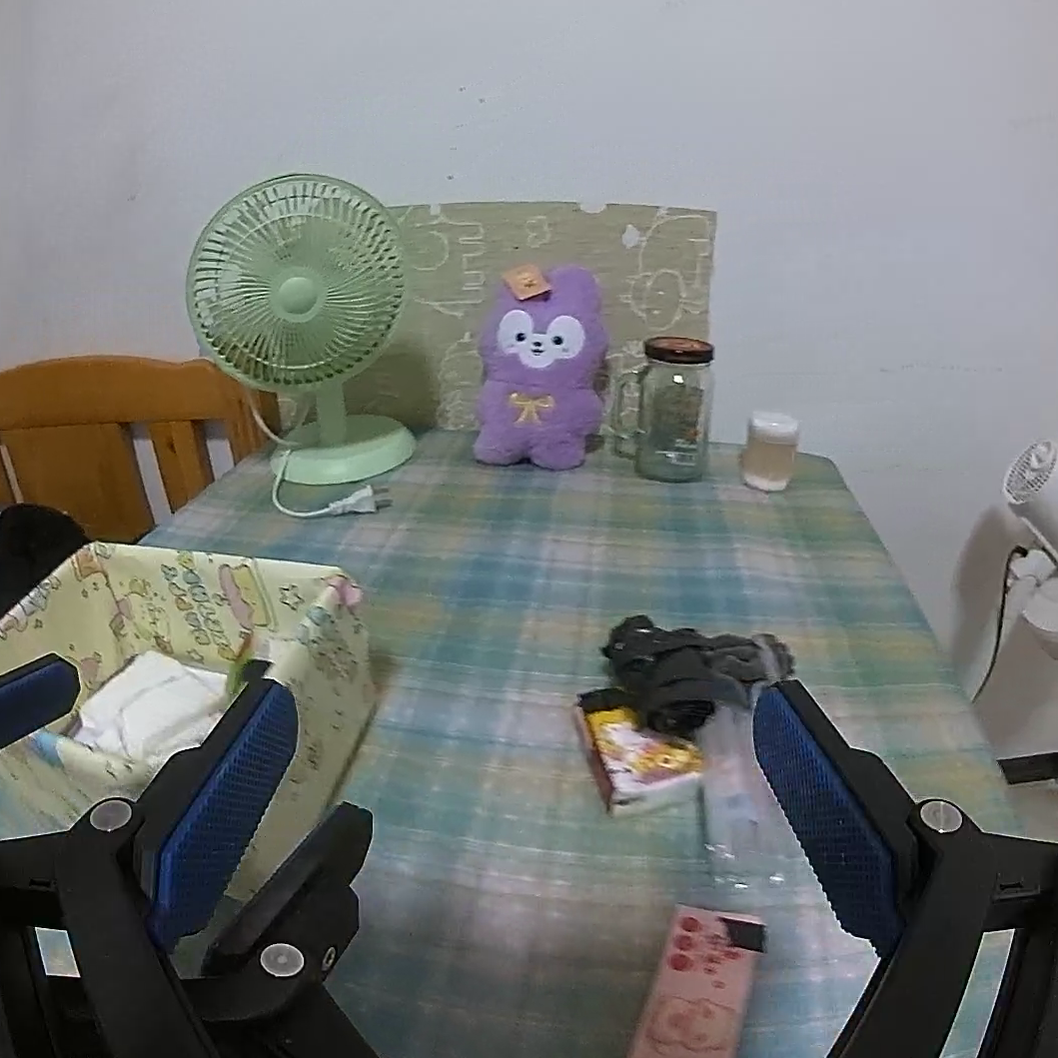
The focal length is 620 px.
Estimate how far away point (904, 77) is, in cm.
46.9
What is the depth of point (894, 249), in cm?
57.4
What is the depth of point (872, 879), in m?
0.06
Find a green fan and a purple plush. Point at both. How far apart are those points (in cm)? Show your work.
Green fan: pixel (298, 270), depth ≈ 49.2 cm
Purple plush: pixel (541, 346), depth ≈ 62.2 cm
Gap in the image plane ≈ 22.4 cm
Depth gap = 62.2 - 49.2 = 13.0 cm
Straight-line distance = √(gap in the image plane² + depth gap²) = √(22.4² + 13.0²) = 25.9 cm
